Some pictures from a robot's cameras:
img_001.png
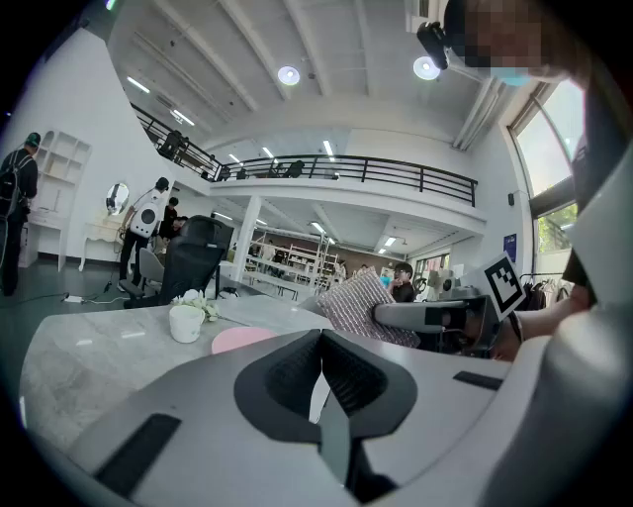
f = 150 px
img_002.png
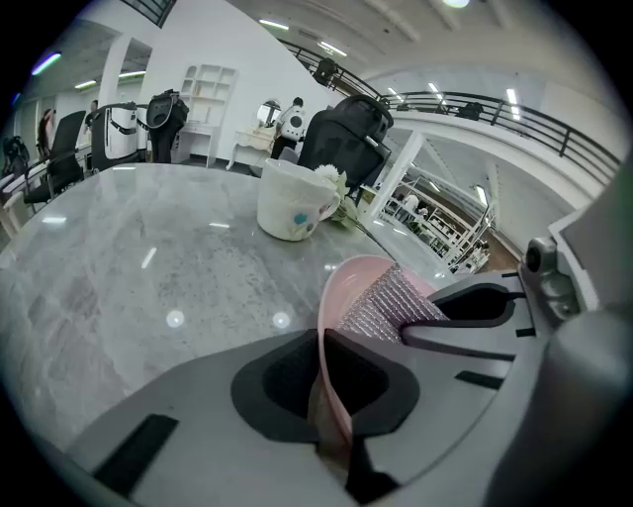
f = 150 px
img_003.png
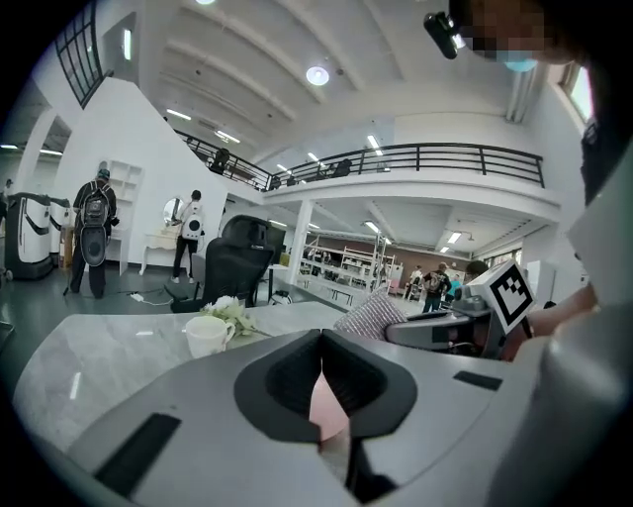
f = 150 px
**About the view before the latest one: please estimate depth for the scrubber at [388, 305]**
Looks like 0.4 ft.

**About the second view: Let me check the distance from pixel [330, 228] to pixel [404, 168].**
Around 11.4 ft, point to point.

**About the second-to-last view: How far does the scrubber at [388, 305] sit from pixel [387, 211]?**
Roughly 12.6 ft in a straight line.

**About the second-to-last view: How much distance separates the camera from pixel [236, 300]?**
Looks like 0.4 ft.

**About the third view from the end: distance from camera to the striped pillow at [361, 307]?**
Estimated at 0.6 ft.

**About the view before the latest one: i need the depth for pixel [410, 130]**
Pixel [410, 130] sits about 7.8 ft away.

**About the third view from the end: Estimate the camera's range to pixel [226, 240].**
Depth: 5.8 ft.

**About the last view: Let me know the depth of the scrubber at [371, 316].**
Approximately 0.6 ft.

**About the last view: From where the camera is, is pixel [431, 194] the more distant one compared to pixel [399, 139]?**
nope

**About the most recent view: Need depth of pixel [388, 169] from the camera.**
About 9.0 ft.

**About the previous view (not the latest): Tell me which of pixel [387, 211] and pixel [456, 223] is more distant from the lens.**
That would be pixel [387, 211].

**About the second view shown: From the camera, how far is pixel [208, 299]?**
0.3 ft from the camera.

